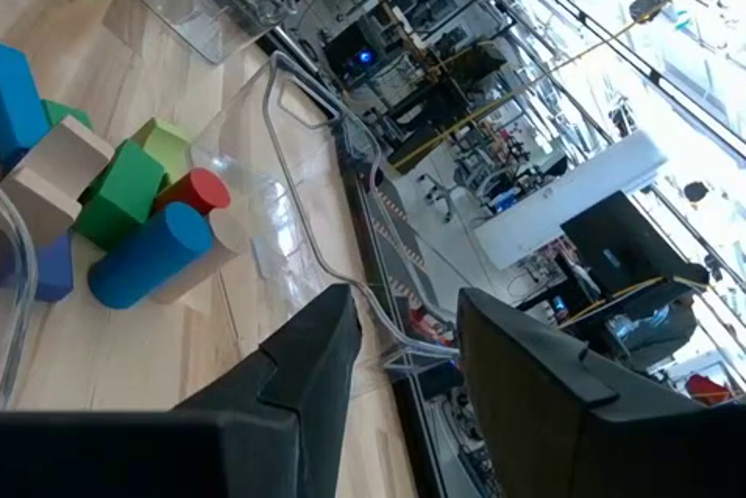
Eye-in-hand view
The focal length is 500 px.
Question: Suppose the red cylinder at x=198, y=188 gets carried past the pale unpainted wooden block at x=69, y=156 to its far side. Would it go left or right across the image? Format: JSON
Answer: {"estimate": "left"}

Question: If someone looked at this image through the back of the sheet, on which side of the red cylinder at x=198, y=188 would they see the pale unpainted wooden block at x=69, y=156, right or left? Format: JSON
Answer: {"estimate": "right"}

